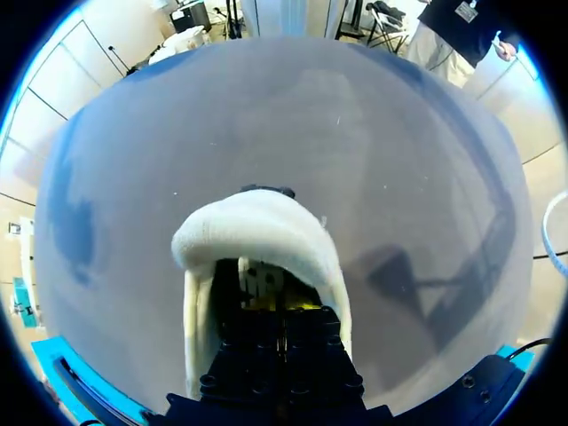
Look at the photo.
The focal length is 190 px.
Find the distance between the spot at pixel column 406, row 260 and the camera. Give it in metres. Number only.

0.151

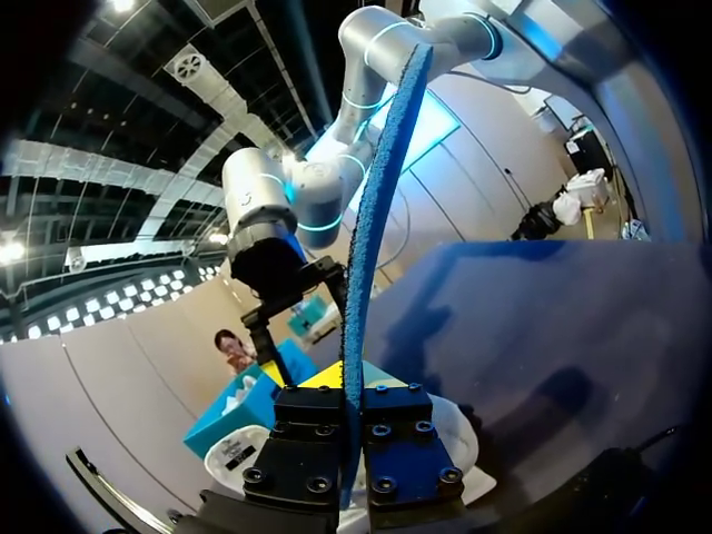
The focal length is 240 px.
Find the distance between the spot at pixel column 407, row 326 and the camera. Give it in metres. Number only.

0.534

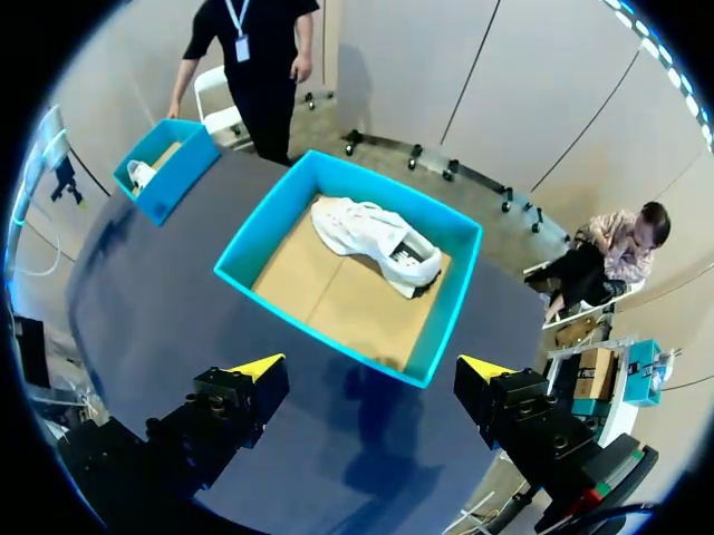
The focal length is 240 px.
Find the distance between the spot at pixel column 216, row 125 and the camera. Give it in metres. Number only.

1.156

